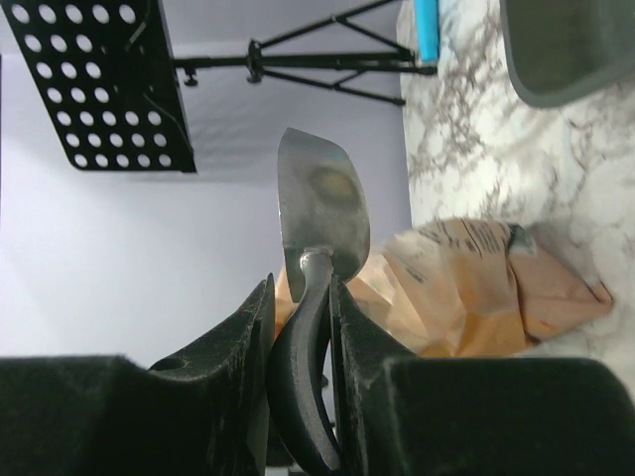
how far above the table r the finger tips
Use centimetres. 21.4 cm
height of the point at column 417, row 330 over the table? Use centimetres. 13.5 cm
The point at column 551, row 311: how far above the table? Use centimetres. 2.7 cm
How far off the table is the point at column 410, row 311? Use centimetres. 14.1 cm
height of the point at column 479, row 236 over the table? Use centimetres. 7.0 cm
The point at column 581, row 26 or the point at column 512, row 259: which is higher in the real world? the point at column 512, row 259
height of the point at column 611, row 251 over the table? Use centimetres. 0.0 cm
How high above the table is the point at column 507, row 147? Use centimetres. 0.0 cm
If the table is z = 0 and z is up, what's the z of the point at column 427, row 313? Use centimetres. 12.8 cm
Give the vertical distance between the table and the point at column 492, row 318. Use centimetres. 7.0 cm
